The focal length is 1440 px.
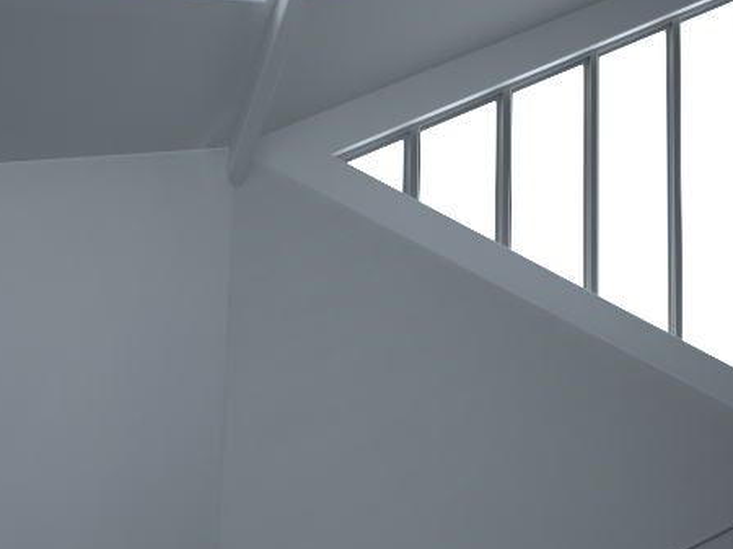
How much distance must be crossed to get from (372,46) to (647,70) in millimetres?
4816

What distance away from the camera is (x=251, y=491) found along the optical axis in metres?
16.0

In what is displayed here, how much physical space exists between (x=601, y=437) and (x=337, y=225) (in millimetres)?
4221

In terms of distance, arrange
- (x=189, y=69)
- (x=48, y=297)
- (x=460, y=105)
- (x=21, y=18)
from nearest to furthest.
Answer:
(x=21, y=18)
(x=48, y=297)
(x=189, y=69)
(x=460, y=105)

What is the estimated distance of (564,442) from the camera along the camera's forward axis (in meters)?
17.6

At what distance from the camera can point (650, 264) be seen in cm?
1924

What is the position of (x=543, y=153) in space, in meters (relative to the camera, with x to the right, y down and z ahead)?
(2.30, -1.56, 18.94)

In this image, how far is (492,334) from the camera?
17.5 metres

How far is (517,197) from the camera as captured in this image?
18.7 meters

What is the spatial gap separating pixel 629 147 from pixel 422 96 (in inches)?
132

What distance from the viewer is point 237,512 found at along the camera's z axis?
15907mm

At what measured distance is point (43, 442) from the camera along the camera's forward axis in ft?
43.3

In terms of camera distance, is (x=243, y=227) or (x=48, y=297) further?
(x=243, y=227)

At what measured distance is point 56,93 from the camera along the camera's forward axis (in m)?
13.1

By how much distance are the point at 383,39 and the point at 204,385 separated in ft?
14.7

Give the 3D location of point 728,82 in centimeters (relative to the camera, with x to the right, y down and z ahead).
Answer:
(503, -266, 2026)

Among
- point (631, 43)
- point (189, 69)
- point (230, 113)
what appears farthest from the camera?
point (631, 43)

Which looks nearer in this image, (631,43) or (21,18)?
(21,18)

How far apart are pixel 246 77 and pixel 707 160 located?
7280 mm

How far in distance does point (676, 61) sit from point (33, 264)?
1020cm

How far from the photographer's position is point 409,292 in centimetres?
1718

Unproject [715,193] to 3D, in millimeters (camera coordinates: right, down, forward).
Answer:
(4768, -1104, 19843)

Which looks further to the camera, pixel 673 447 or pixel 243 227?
pixel 673 447
